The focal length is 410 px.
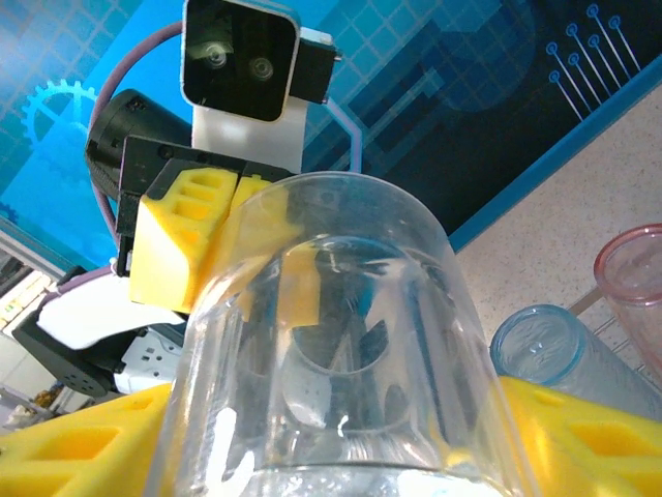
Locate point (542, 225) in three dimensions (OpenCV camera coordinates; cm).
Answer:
(30.3, -4.0, 58.1)

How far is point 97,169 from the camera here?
237 millimetres

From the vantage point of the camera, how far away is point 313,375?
7.0cm

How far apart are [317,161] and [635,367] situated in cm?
50.2

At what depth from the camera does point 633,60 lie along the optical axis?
64.9 cm

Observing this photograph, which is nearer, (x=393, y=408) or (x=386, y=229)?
(x=393, y=408)

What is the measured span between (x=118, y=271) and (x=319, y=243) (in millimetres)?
138

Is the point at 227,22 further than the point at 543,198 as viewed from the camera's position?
No

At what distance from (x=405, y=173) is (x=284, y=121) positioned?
546 millimetres

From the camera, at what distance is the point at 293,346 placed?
0.07 m

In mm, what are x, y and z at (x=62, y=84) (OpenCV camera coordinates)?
(-400, -249, 593)

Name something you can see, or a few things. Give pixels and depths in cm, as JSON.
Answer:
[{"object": "blue cup", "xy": [559, 352], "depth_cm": 25.9}]

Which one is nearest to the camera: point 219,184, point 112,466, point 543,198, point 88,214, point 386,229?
point 112,466

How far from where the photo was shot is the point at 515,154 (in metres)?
0.70

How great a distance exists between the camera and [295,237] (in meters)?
0.09

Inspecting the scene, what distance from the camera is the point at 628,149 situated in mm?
553

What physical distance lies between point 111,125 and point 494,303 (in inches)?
19.49

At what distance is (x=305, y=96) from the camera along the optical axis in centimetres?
17.0
